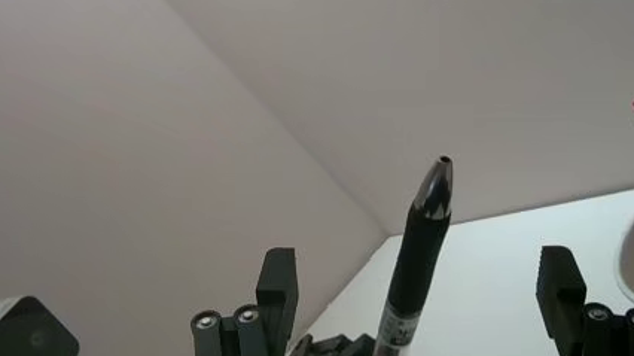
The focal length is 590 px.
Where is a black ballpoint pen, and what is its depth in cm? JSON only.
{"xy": [429, 215], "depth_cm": 15.2}
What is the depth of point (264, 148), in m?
0.944
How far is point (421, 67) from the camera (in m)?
0.619
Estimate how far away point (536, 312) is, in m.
0.476
